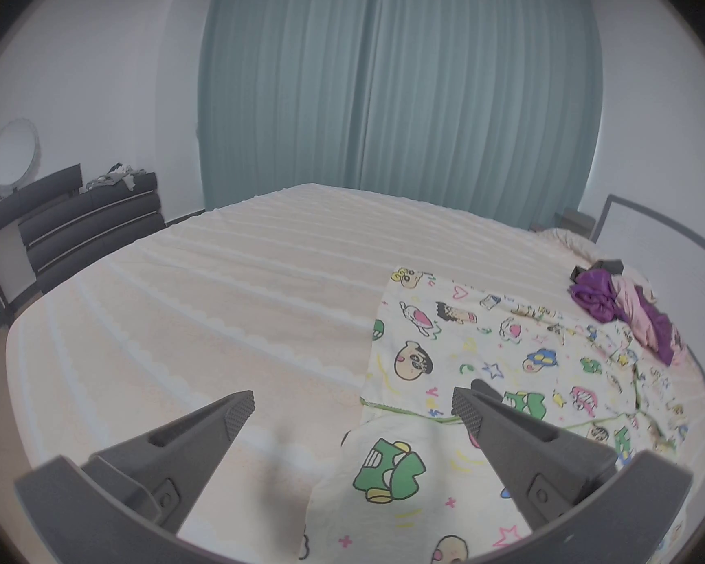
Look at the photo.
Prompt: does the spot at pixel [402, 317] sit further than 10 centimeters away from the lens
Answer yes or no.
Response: Yes.

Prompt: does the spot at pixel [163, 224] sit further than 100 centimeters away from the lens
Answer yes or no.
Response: Yes.

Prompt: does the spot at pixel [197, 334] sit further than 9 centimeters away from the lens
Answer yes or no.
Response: Yes.

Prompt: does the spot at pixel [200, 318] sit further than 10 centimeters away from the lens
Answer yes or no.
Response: Yes.

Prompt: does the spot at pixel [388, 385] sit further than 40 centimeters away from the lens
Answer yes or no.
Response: No.

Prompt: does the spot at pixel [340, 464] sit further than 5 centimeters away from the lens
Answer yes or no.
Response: Yes.

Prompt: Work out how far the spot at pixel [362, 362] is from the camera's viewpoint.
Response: 19.0 centimeters.

